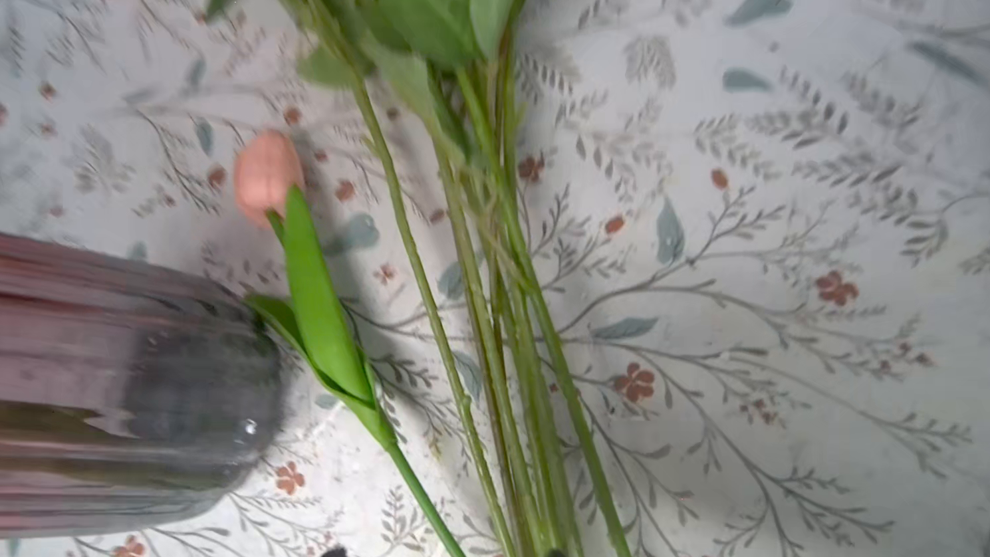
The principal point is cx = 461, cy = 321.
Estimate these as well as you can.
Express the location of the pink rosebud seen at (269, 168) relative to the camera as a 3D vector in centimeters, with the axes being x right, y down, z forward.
[-8.1, -6.7, 21.0]
